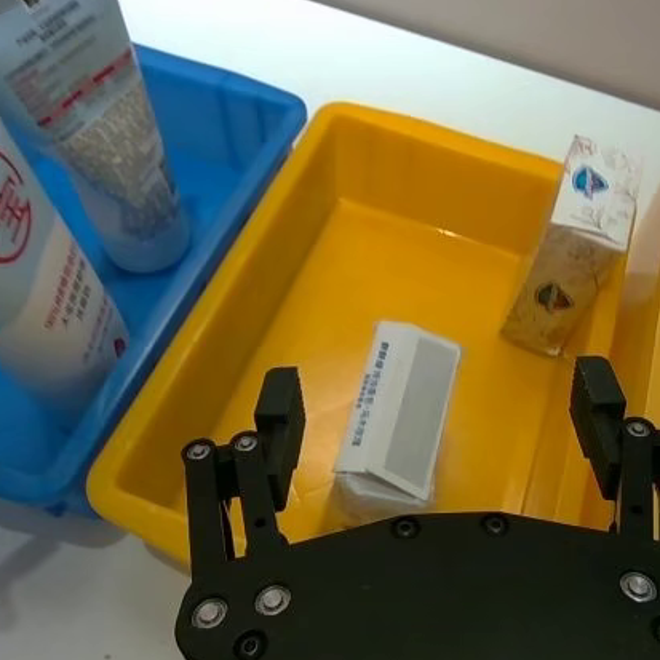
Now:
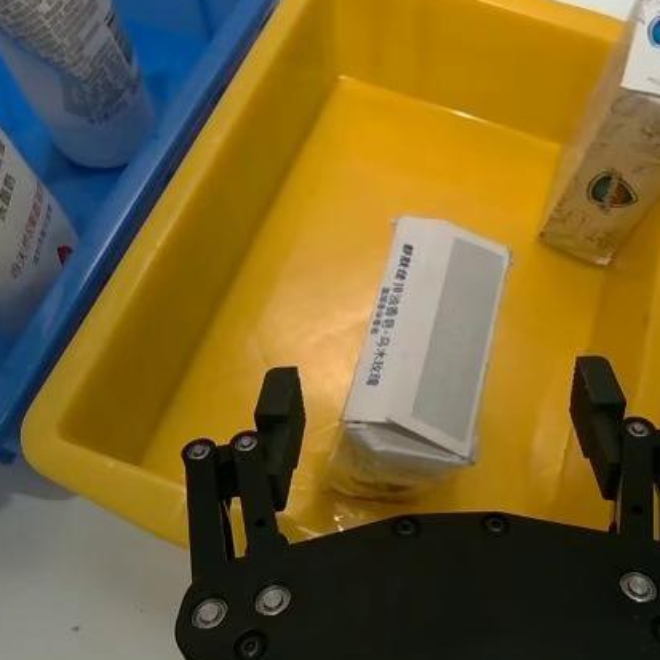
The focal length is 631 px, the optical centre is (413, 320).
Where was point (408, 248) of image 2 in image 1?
[385, 345]
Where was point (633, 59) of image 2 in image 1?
[560, 201]
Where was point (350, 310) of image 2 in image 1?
[342, 392]
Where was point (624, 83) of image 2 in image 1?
[553, 219]
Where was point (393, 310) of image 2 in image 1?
[373, 391]
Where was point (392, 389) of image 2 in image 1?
[370, 448]
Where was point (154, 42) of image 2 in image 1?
[188, 171]
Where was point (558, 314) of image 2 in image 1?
[517, 396]
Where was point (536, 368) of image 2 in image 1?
[497, 441]
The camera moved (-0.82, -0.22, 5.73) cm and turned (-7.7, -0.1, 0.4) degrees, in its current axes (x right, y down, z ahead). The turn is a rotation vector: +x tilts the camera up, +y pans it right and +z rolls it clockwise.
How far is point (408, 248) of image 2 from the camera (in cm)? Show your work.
Same point in image 1: (385, 345)
Lens distortion: small
With the camera's turn undone = (385, 345) rotated by (7.7, 0.1, -0.4) degrees = (386, 260)
Shift in x = 386 − 408 = -22 px
Pixels from centre = 386 − 413 = -27 px
Depth = (focal length × move right − pixels from centre × move ahead) / shift = (631 × (-0.82) − (-27) × 5.73) / (-22) = (-517.42 − (-154.71)) / (-22) = -362.71 / (-22) = 16.5 cm
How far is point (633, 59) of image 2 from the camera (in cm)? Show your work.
Same point in image 1: (560, 201)
Lens distortion: small
With the camera's turn undone = (560, 201) rotated by (7.7, 0.1, -0.4) degrees = (565, 109)
Shift in x = 565 − 633 = -68 px
Pixels from centre = 565 − 413 = 152 px
Depth = (focal length × move right − pixels from centre × move ahead) / shift = (631 × (-0.82) − 152 × 5.73) / (-68) = (-517.42 − 870.96) / (-68) = -1388.38 / (-68) = 20.4 cm
